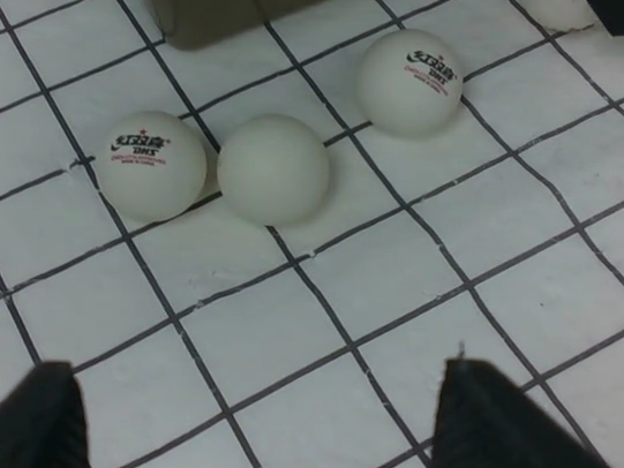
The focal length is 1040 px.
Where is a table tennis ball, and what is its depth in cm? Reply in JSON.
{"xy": [273, 168], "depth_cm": 35.4}
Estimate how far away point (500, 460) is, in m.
0.09
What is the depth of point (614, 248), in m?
0.37
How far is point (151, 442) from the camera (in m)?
0.33
